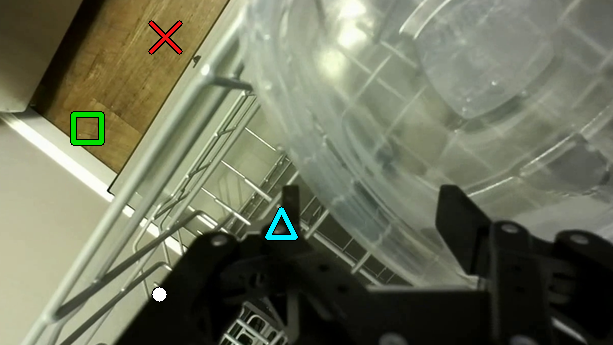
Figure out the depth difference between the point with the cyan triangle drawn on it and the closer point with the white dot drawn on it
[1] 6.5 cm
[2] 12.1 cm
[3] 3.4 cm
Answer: 3
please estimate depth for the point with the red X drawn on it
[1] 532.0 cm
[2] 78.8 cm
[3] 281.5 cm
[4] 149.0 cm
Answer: 2
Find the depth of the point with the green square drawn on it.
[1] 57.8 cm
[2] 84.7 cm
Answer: 2
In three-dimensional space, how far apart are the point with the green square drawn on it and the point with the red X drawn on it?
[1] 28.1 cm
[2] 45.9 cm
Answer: 1
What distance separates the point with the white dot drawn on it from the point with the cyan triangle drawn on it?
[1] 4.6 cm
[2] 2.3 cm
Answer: 1
